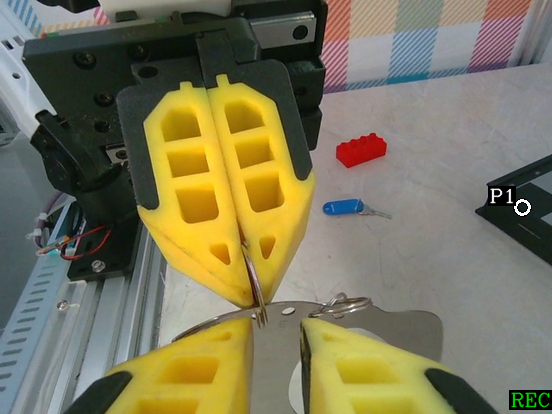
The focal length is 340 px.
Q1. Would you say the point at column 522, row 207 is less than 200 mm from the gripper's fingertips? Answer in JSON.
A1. {"result": false}

